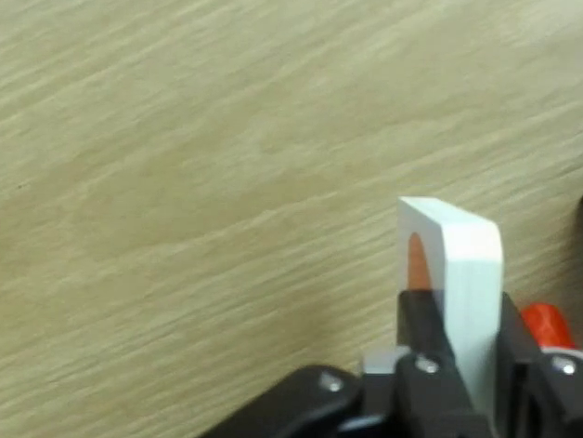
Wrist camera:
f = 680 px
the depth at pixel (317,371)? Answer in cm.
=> 12.1 centimetres
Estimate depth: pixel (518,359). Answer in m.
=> 0.132 metres
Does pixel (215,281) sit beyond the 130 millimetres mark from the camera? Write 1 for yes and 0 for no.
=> 1
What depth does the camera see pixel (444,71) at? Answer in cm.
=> 27.0 centimetres
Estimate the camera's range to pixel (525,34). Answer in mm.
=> 271 millimetres
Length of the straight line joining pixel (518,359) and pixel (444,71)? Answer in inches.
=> 6.4 inches
